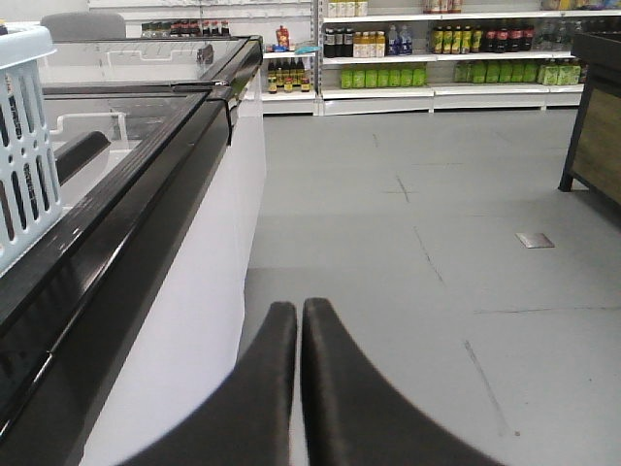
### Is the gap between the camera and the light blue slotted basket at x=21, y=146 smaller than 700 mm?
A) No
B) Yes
B

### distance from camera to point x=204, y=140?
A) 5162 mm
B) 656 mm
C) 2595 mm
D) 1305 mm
B

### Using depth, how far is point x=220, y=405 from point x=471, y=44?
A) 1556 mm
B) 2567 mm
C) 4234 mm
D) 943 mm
C

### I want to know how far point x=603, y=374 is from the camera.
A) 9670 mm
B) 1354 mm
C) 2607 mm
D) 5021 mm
B

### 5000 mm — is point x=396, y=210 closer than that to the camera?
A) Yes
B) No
A

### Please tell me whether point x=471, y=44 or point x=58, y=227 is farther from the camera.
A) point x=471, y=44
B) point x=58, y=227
A

